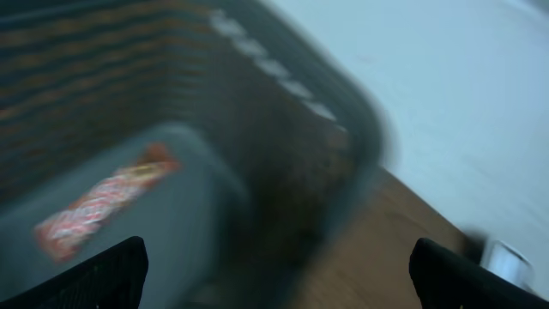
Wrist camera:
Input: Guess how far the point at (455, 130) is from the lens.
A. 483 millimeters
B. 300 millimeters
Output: A
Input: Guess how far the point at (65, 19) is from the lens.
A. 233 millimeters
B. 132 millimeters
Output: A
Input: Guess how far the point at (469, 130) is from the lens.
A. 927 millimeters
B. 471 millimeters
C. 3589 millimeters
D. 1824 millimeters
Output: B
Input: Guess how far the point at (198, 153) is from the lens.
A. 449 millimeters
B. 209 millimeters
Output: A
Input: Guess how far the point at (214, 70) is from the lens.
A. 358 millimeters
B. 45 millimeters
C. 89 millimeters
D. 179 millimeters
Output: A
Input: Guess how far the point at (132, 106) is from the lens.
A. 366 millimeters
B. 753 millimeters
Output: A
